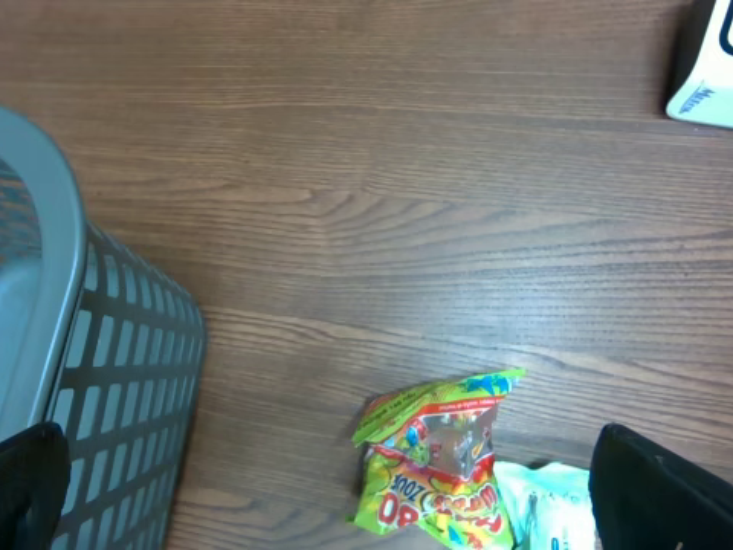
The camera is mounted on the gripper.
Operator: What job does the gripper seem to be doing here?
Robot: It may be picking up packets from the table, perhaps to put them in the basket.
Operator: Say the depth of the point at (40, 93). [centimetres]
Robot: Roughly 52.0 centimetres.
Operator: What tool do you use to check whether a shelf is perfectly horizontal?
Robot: A spirit level
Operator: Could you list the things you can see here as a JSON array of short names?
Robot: ["grey plastic basket", "colourful red, yellow and green packet", "pale mint-green packet", "white and black object at the top right corner", "dark gripper fingers", "wooden surface"]
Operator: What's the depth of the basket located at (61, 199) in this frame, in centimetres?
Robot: Roughly 18.4 centimetres.
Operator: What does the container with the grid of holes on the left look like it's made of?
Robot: It looks like it's made of grey plastic.
